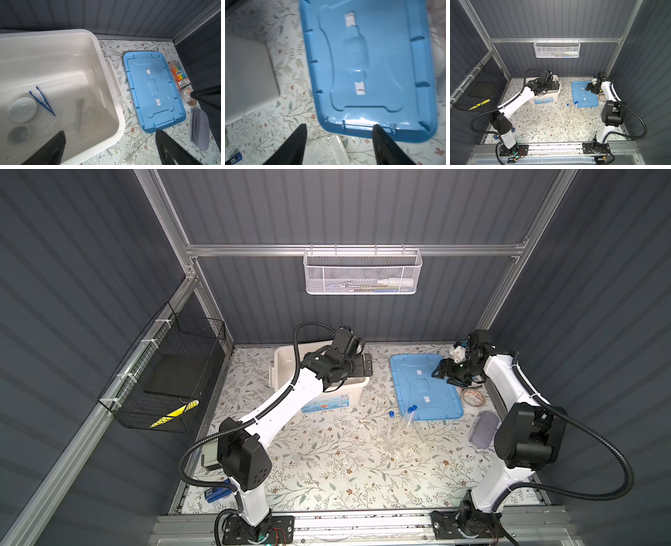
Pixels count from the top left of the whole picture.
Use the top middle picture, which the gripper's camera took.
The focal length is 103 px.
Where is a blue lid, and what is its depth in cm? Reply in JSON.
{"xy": [373, 53], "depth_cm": 20.7}
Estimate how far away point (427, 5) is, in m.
0.168
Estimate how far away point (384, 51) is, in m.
0.198
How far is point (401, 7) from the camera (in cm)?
17.8
